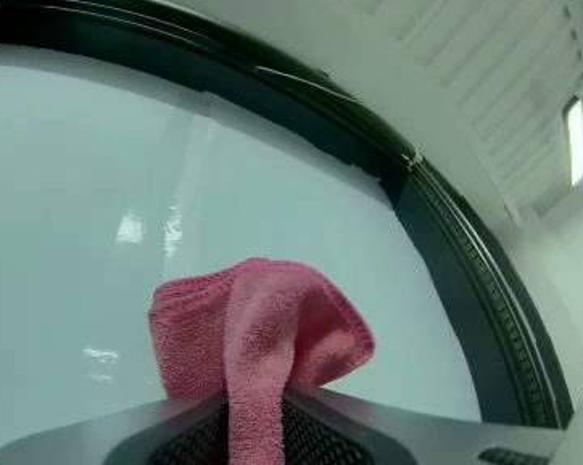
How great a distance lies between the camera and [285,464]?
0.079 m

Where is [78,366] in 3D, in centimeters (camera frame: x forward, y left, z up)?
(7.0, 9.1, -5.6)

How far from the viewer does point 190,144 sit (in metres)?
0.238

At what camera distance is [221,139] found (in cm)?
28.3

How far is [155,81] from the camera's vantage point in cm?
30.7

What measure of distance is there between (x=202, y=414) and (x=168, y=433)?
0.061 ft

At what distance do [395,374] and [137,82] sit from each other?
0.461 m

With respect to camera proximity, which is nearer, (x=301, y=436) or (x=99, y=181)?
(x=301, y=436)

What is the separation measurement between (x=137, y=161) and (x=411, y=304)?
0.333m

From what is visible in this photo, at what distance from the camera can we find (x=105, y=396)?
0.069m

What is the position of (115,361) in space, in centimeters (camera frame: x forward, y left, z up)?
(8.1, 7.8, -5.7)

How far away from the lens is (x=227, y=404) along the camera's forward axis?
0.270 feet

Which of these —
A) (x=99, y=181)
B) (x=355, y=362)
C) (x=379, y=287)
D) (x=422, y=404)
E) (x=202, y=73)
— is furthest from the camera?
(x=202, y=73)

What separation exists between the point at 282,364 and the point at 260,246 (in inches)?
4.27

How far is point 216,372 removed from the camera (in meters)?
0.095

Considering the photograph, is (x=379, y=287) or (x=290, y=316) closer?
(x=290, y=316)

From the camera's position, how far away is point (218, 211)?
0.629ft
